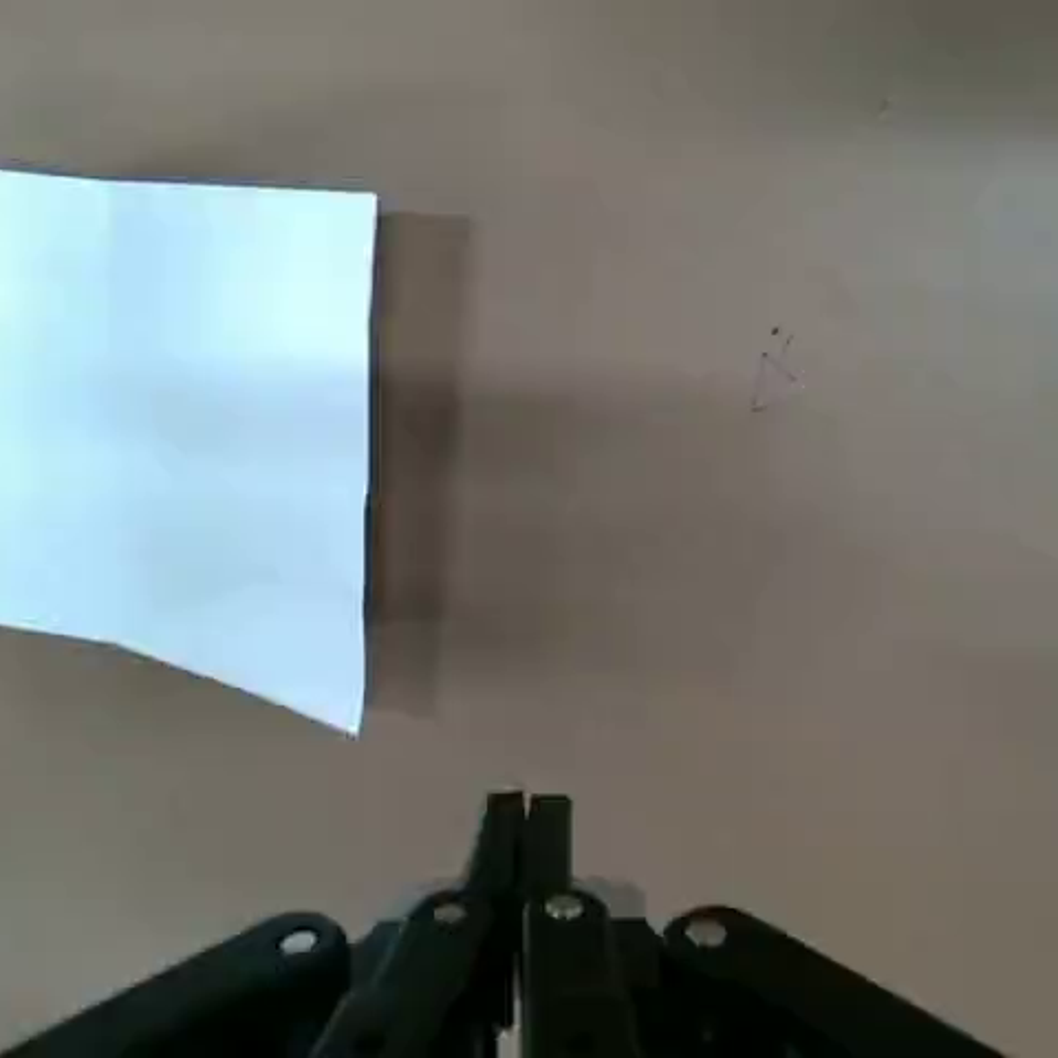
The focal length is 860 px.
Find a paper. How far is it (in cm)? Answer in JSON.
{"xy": [122, 369], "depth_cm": 37.0}
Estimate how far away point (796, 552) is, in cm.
32.3
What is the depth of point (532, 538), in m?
0.346
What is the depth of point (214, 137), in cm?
34.0
